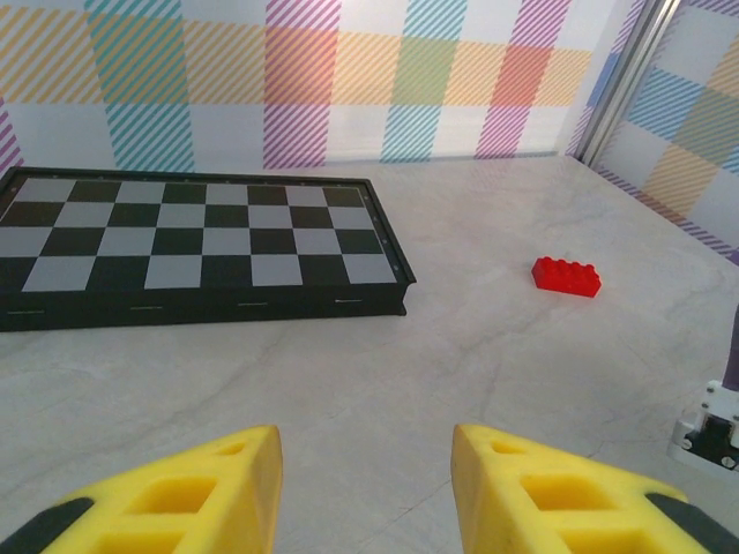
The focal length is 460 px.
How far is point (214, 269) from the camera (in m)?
0.36
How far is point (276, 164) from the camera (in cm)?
61.2
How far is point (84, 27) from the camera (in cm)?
43.9
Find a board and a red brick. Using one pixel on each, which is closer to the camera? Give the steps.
Board: at (198, 248), depth ≈ 38.2 cm
Red brick: at (566, 276), depth ≈ 47.8 cm
Comparison: 38.2 < 47.8
Closer to the camera: board
